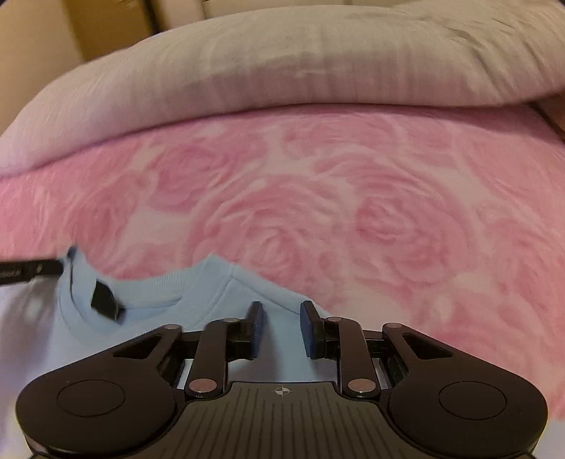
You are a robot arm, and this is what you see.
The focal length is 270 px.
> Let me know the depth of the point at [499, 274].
I'd estimate 16.0 centimetres.
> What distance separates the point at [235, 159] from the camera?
28.0 centimetres, roughly.
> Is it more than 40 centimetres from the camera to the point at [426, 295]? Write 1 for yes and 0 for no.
0
